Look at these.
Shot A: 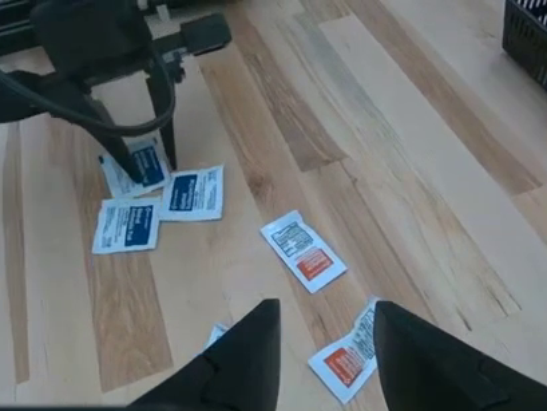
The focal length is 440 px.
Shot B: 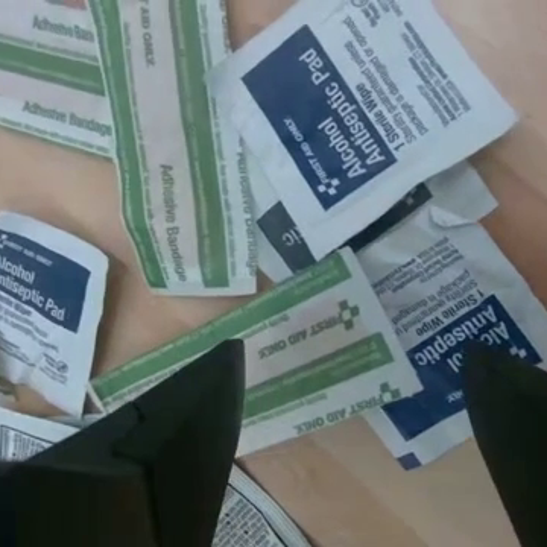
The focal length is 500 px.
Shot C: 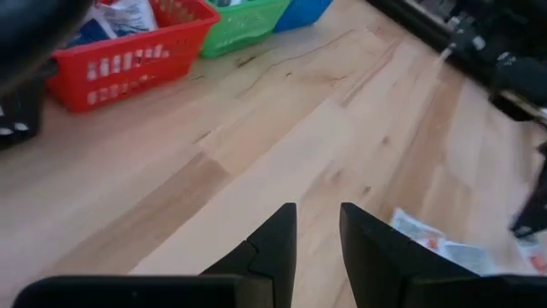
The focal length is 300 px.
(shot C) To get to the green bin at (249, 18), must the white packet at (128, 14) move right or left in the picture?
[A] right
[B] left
A

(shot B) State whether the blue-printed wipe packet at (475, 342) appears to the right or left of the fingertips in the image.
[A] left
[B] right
B

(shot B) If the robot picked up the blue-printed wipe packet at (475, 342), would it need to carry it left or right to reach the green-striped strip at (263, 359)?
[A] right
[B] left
B

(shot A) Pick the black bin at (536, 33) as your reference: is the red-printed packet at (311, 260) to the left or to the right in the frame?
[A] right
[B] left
B

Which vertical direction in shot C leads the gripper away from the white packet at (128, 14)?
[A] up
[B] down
B

